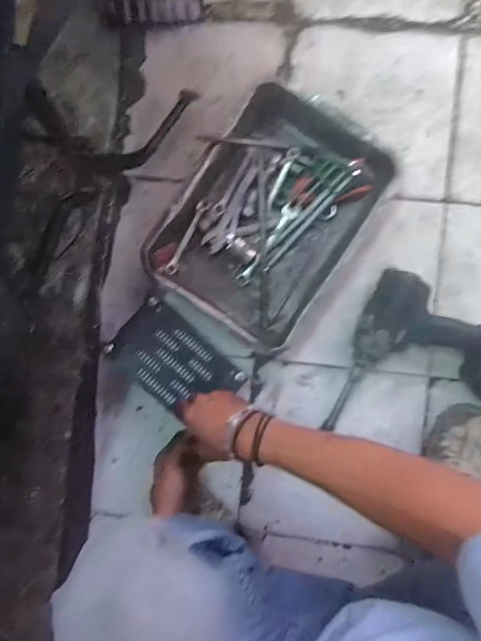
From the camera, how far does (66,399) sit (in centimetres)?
67.5

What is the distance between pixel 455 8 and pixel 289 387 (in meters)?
0.721

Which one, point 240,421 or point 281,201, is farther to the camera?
point 281,201

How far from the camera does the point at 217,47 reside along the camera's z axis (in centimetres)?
70.2

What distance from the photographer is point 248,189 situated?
2.258ft

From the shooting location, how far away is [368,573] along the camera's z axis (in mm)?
662

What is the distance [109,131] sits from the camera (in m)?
0.694

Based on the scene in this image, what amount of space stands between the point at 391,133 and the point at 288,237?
25.2 cm

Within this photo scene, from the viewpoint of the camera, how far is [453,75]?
2.245ft

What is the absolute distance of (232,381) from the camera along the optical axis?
638mm

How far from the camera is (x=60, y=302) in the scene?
671 millimetres

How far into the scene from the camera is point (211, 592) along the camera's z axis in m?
0.261

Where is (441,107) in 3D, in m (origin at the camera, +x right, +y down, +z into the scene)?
(0.350, -0.371, 0.685)

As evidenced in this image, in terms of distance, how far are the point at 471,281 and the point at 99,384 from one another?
0.674m

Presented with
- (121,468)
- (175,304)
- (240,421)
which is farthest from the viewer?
(121,468)

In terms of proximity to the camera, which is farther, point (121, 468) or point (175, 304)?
point (121, 468)

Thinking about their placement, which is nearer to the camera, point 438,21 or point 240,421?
point 240,421

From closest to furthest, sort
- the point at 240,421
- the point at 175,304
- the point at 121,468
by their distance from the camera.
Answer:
the point at 240,421 < the point at 175,304 < the point at 121,468

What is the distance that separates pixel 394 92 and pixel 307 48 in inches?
6.78

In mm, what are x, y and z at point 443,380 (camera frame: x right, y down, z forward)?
(357, 105, 691)

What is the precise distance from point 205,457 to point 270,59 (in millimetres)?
689

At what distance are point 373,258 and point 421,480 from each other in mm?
387

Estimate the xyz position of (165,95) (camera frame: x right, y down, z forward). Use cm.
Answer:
(-13.2, -39.6, 69.1)
